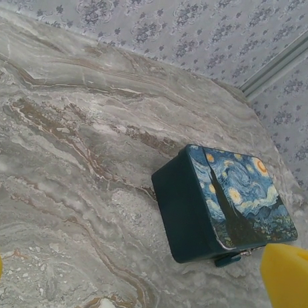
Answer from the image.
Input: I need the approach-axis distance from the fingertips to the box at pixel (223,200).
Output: 185 mm.
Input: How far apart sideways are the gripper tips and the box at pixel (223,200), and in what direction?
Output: Right: 109 mm.
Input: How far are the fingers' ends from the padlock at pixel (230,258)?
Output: 288 mm.
